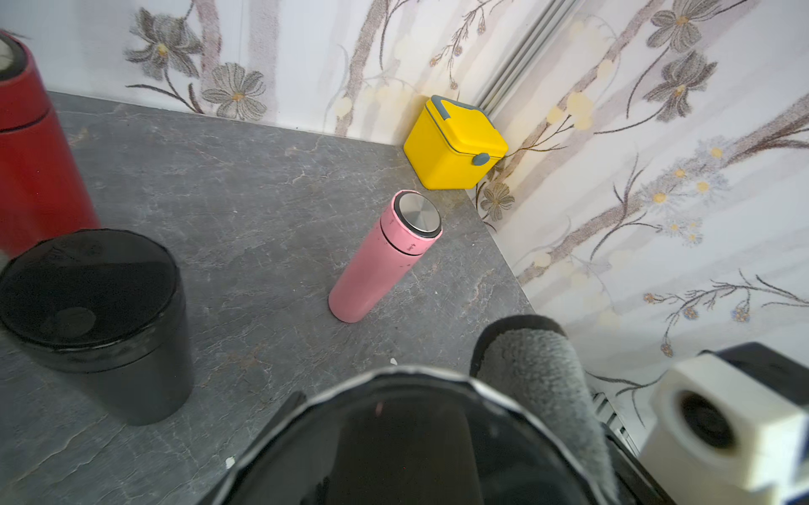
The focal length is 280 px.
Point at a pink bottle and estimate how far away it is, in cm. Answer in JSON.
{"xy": [405, 230], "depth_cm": 28.0}
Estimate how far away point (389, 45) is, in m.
0.571
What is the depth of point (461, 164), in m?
0.696
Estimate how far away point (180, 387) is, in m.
0.243
